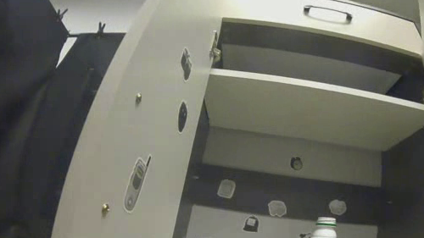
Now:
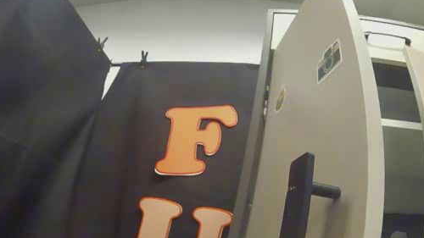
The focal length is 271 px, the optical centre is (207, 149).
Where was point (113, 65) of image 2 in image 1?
[70, 35]
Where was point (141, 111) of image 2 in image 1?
[93, 79]
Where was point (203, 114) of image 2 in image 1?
hidden
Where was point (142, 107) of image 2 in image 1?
[94, 76]
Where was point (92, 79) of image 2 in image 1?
[48, 47]
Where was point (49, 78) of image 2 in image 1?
[7, 45]
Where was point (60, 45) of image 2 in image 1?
[20, 14]
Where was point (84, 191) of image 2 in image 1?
[34, 157]
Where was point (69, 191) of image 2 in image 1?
[20, 157]
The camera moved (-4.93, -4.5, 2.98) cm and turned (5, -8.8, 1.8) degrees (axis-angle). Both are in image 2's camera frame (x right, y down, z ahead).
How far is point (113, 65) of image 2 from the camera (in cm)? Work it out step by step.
In image 1: (70, 35)
Lens distortion: too large to triangulate
Estimated depth ≈ 128.6 cm
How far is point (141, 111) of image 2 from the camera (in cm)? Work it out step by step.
In image 1: (93, 79)
Lens distortion: too large to triangulate
Estimated depth ≈ 112.4 cm
